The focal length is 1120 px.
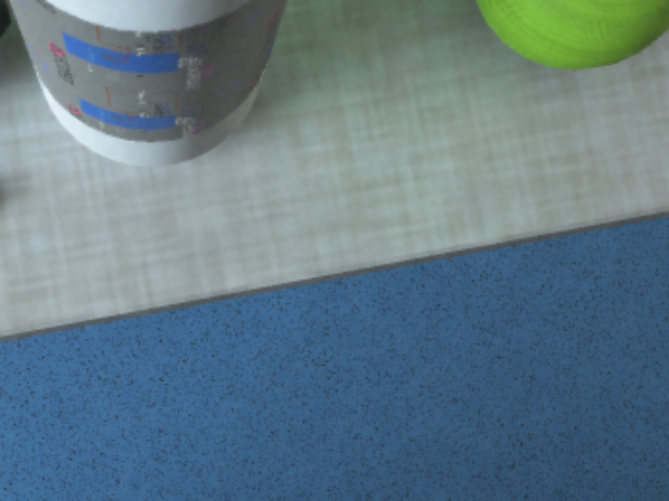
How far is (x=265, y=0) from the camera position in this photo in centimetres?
29.1

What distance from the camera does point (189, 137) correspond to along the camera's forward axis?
1.284ft

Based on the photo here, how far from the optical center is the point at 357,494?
128.3 cm

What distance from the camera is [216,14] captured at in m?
0.274

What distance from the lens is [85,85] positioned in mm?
331

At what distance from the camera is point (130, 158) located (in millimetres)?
414
